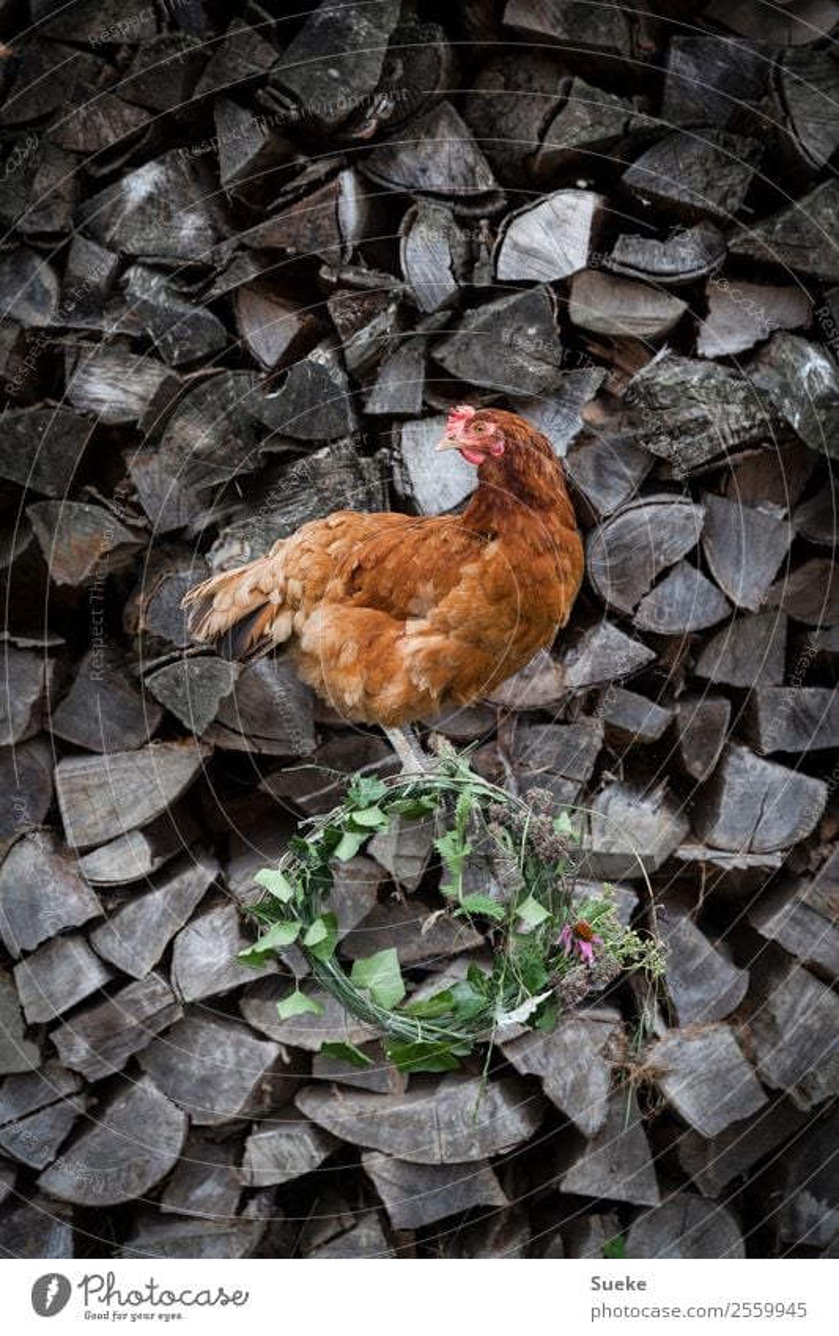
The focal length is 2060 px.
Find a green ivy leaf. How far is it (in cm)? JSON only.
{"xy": [424, 1055], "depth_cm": 183.4}
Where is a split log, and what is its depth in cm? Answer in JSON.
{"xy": [430, 1119], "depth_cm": 198.9}
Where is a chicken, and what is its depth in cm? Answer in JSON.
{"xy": [414, 586], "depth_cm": 185.4}
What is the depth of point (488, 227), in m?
1.897
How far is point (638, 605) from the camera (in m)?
1.926
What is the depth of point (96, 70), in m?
1.891
